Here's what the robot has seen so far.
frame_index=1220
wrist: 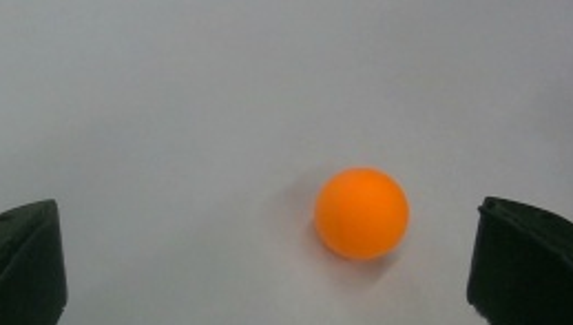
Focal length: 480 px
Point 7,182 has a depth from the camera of 19.8cm.
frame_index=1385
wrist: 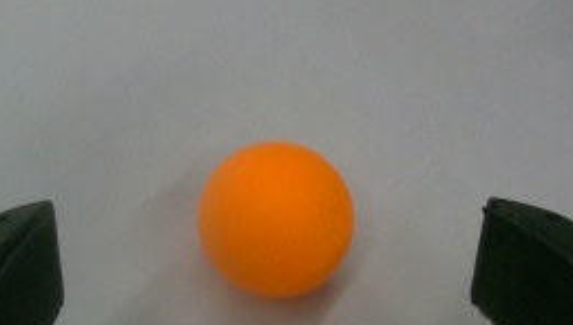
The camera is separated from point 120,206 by 14.1cm.
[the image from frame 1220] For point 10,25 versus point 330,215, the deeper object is point 10,25.
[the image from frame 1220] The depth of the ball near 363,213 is 20.1cm.
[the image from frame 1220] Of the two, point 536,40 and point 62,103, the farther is point 536,40.
